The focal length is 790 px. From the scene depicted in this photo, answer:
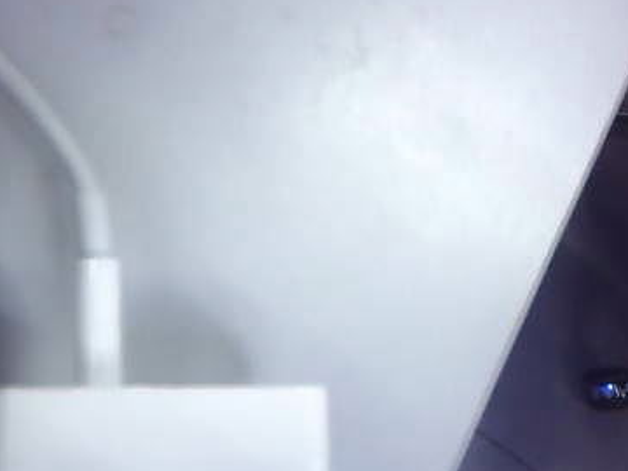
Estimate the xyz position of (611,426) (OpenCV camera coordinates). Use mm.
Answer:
(393, 256, 1093)

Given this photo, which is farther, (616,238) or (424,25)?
(616,238)

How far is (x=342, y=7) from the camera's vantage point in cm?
15.7

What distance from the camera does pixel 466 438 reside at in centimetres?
14.9

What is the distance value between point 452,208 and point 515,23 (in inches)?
1.77

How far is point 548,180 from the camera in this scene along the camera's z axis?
17.0 cm

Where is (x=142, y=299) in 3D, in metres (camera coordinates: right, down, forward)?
(-0.028, 0.010, 0.128)

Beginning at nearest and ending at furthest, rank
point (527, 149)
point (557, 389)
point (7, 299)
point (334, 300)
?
point (7, 299) → point (334, 300) → point (527, 149) → point (557, 389)

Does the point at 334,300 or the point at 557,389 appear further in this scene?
the point at 557,389

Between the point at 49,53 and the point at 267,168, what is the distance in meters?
0.04

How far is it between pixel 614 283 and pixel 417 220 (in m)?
1.06

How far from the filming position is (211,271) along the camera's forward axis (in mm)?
134

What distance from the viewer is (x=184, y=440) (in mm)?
88

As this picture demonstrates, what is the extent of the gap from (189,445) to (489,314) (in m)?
0.09

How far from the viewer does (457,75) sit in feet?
0.54

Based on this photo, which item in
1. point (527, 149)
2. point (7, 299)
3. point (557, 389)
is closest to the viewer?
point (7, 299)

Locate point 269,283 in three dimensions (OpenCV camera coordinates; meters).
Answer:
(-0.008, 0.008, 0.138)

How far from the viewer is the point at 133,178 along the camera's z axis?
0.13 metres

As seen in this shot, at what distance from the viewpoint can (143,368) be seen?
0.12 meters

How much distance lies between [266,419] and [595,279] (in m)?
1.11

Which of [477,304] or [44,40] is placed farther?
[477,304]

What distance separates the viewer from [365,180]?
15.1 centimetres

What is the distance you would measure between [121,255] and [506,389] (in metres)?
0.97
